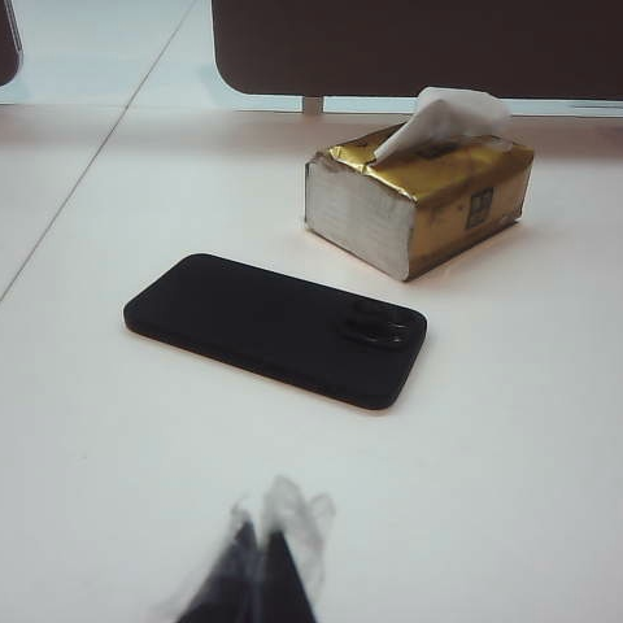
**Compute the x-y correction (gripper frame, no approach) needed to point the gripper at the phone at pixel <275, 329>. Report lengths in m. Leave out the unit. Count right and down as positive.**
-0.015, 0.084

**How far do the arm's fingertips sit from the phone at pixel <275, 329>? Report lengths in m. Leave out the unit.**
0.229

